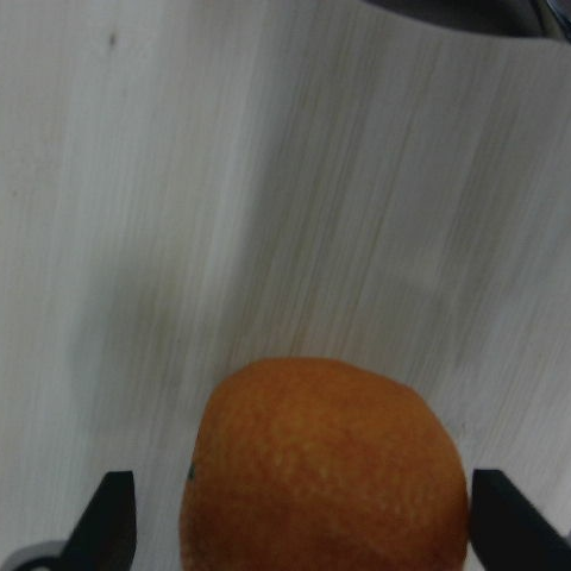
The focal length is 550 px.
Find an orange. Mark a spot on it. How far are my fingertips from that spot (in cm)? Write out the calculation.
Where the fingertips would meet: at (297, 484), depth ≈ 16.0 cm
Orange: at (327, 469), depth ≈ 12.2 cm
Forward = object depth - fingertip depth = 12.2 - 16.0 = -3.8 cm
Right of the fingertips ≈ 0.4 cm
Down from the fingertips ≈ -1.8 cm
Distance = √(forward² + right² + down²) = √((-3.8)² + 0.4² + (-1.8)²) = 4.2 cm
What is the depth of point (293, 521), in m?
0.118
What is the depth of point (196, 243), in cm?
15.2
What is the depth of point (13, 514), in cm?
17.1
